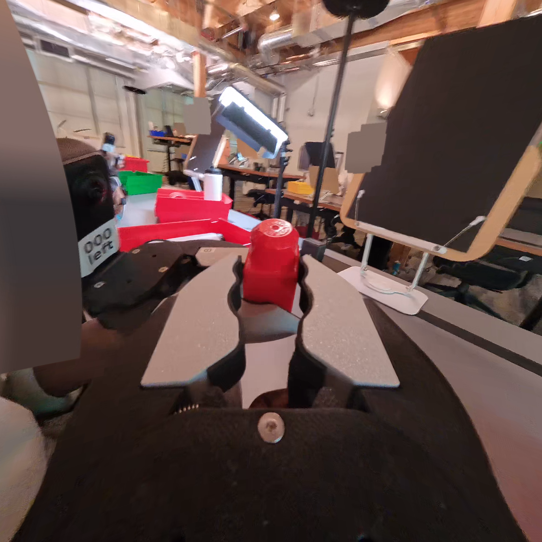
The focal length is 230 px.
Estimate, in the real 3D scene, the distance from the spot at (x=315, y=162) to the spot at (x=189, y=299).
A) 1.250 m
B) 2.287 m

B

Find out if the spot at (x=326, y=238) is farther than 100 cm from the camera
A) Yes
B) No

A

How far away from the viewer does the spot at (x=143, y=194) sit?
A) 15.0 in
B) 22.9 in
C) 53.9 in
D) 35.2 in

C

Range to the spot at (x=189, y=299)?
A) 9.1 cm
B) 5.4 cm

A

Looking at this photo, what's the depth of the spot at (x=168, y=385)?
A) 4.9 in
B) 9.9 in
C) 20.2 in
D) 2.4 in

D

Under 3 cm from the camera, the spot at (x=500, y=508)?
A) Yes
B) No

B

